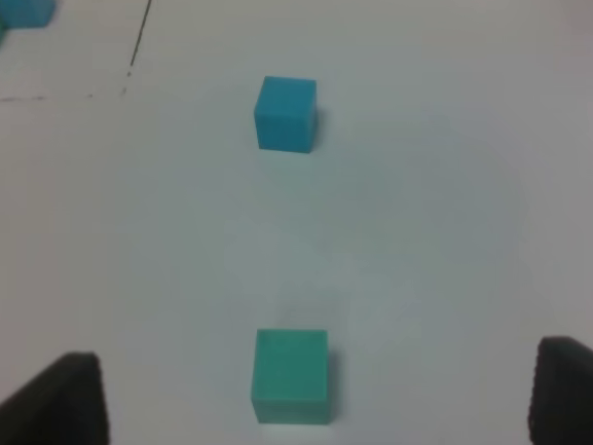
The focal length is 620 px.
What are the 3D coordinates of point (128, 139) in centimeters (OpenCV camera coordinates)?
(-12.4, -6.1, 46.2)

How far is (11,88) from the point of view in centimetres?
49.4

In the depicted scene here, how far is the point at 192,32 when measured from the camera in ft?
1.771

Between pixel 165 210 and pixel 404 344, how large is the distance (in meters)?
0.180

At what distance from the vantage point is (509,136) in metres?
0.466

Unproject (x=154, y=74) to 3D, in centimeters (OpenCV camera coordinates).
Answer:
(-11.5, -12.0, 50.6)

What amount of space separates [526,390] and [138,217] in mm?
260

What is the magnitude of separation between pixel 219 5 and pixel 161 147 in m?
0.179

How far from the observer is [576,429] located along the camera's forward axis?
4.07 inches

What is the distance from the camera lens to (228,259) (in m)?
0.398

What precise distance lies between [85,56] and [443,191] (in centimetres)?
31.1

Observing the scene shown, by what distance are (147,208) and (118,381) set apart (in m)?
0.123

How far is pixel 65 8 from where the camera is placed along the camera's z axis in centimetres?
55.9

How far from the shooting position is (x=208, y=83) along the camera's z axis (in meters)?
0.500

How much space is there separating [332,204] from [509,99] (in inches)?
6.91

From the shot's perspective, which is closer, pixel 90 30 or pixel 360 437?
pixel 360 437

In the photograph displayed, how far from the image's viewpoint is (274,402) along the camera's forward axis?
0.310 meters

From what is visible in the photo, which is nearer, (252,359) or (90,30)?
(252,359)

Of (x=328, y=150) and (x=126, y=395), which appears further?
(x=328, y=150)

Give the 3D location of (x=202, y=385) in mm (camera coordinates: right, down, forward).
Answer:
(-52, 90, 347)

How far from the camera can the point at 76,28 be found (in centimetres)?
54.1
